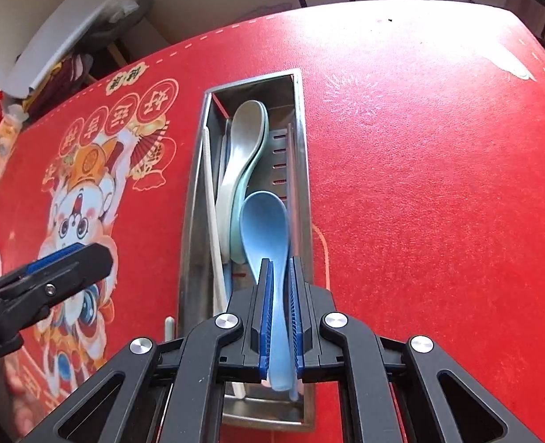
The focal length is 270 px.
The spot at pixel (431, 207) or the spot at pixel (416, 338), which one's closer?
spot at pixel (416, 338)
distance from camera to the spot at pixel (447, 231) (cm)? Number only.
18.2
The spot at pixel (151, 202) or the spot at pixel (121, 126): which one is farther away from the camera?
spot at pixel (121, 126)
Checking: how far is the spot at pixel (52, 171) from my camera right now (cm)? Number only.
37.3
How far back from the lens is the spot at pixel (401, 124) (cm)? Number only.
22.0
